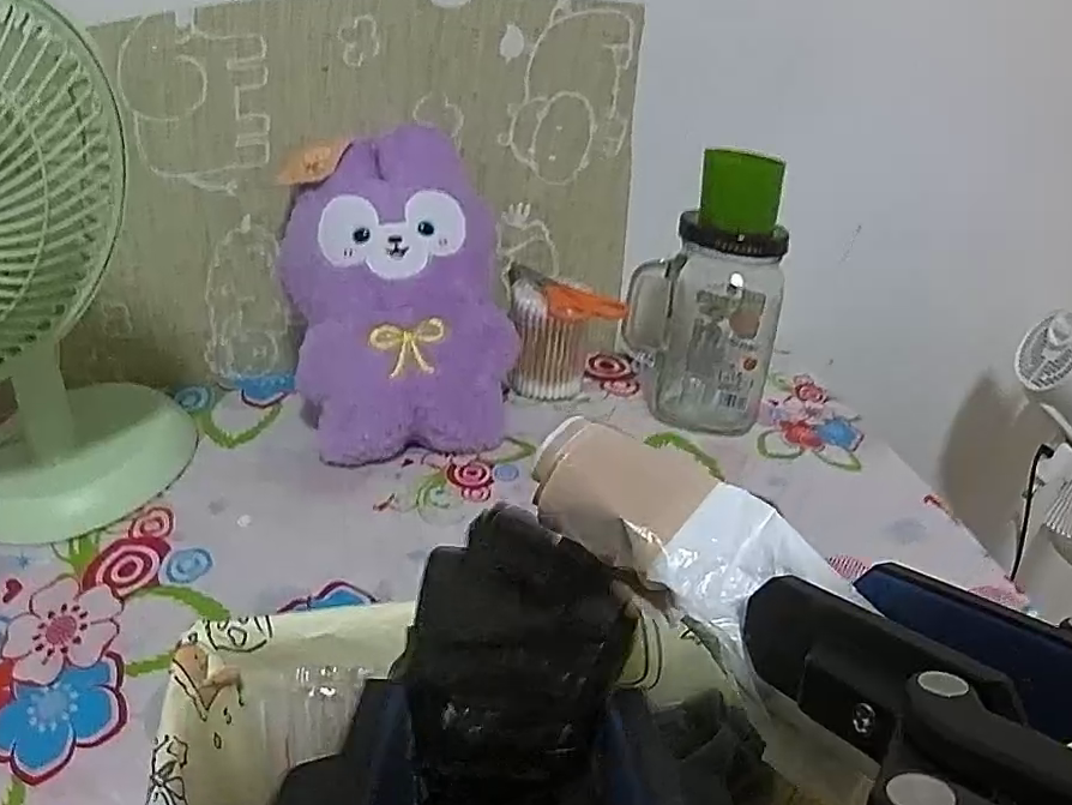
Assuming grippers parked at each side edge of the image and the closer one picks things up, will the left gripper pick up the cream fabric basket at column 202, row 731? Yes
A scanner reads this picture one horizontal line at a time, beginning with the bottom line. Which of the black fuzzy roll or the purple plush does it reach first? The black fuzzy roll
